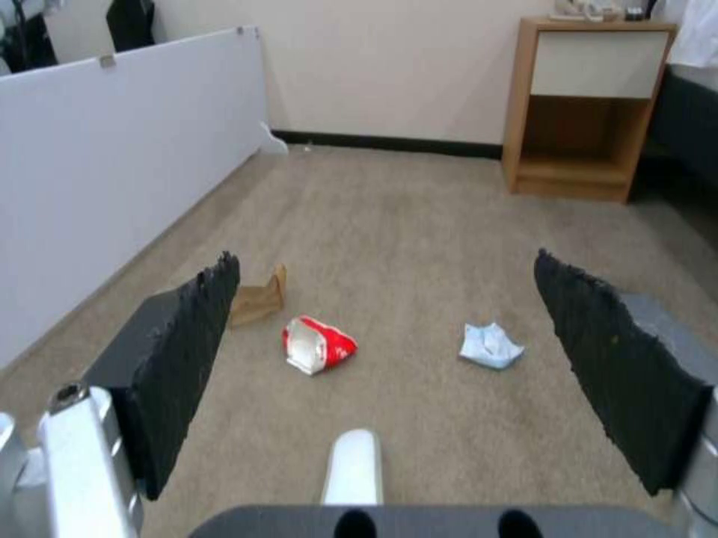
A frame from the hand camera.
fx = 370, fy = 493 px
Given the surface at (389, 45) and the scrap @ (258, 299), return the one closer to the camera. The scrap @ (258, 299) is nearer the lens.
Is it the case that the packet @ (318, 346) is closer to the camera than the surface at (365, 294)? Answer yes or no. Yes
Is the mask @ (491, 347) nearer to the camera than the surface at (676, 184), or the other way round? The mask @ (491, 347) is in front.
Assess if the surface at (612, 217) is at a larger distance from the camera than the surface at (706, 281). Answer yes or no. Yes
Please report the distance between the lens and the surface at (571, 385). In inches, please. Roughly is fine. 28 in.
How far is the surface at (610, 136) from me, looking through this camera? In inches, please. Roughly is fine. That's 55 in.
What's the straight distance from the packet @ (318, 346) over to the scrap @ (258, 299)? In inches, please. Roughly is fine. Roughly 8 in in a straight line.
What is the true 3D distance from the mask @ (491, 347) to the surface at (610, 136)? In inches, please. Roughly is fine. It comes to 41 in.
